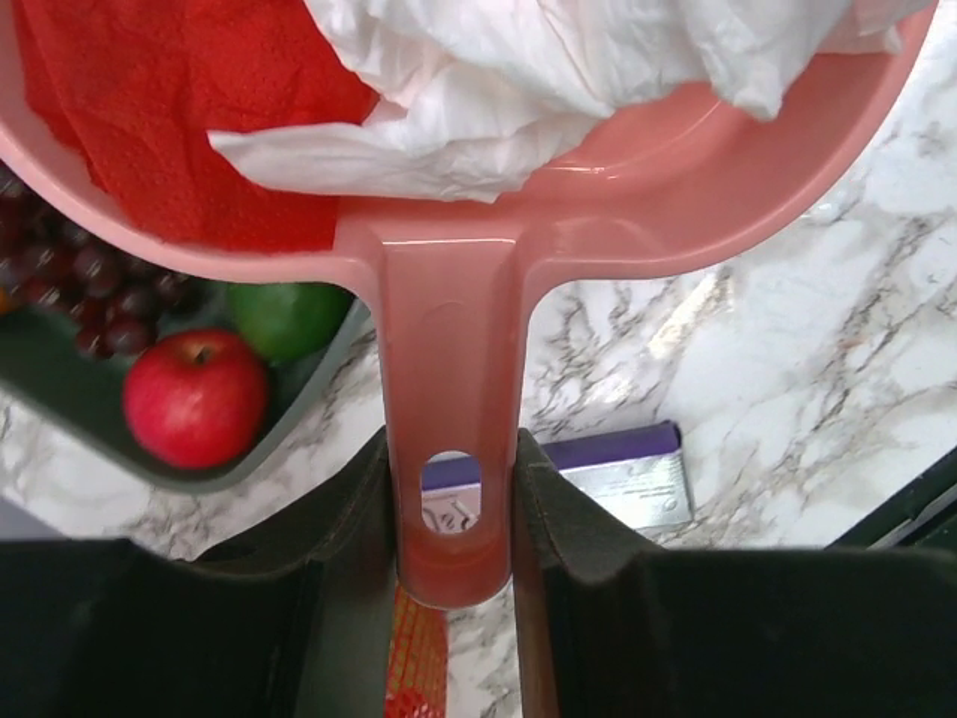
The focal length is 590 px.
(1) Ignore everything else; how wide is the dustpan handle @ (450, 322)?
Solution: around 2.5 cm
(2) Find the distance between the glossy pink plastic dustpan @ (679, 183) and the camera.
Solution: around 11.1 cm
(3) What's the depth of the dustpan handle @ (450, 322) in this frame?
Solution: around 10.3 cm
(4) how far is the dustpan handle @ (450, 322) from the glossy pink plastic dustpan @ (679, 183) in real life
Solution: around 5.2 cm
